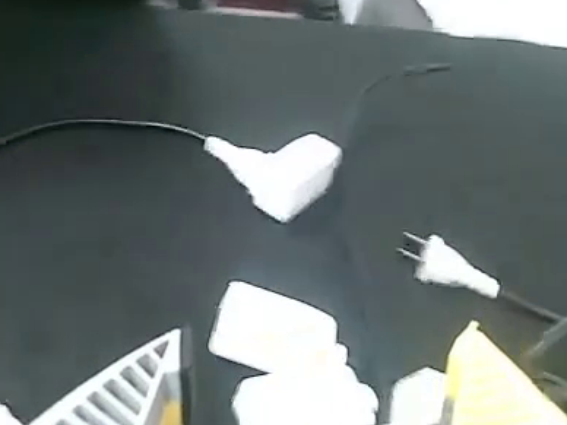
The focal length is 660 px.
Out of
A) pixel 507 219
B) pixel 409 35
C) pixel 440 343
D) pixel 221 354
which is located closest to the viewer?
pixel 221 354

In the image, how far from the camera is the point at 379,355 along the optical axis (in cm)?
30.7

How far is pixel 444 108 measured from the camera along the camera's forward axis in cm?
45.6

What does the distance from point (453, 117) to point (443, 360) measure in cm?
19.1

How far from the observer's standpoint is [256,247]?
0.330 metres

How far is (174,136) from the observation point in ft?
1.204

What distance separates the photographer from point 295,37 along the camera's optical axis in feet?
1.522

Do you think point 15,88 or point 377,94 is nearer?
point 15,88

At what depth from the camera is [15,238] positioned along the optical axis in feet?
0.964

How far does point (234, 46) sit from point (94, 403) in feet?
1.199

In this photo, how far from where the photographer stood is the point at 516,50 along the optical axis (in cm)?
53.3

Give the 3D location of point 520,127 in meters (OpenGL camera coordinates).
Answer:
(0.158, 0.056, -0.464)

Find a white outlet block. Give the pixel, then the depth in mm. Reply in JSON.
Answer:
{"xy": [306, 415], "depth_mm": 253}

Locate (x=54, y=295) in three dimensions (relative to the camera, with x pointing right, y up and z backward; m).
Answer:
(-0.099, -0.036, -0.280)

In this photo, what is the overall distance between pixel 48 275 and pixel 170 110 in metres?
0.134

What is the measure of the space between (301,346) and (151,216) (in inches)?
4.04

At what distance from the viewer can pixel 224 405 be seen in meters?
0.270

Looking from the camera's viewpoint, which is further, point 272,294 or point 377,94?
point 377,94
